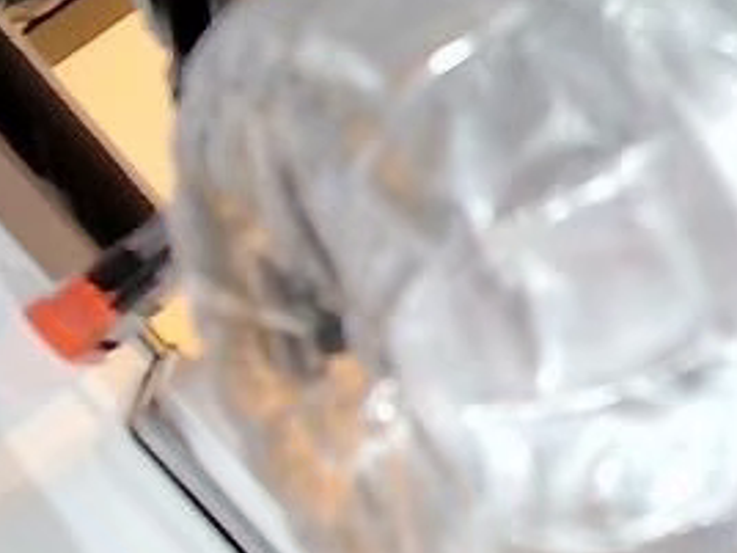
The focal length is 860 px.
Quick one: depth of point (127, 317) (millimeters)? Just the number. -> 431
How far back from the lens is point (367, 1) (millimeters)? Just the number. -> 85
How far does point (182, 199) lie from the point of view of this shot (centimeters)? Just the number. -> 9.6
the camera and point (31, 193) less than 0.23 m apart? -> nope
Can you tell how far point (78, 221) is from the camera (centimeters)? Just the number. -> 58.2
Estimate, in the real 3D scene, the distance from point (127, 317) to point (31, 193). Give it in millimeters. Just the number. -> 179
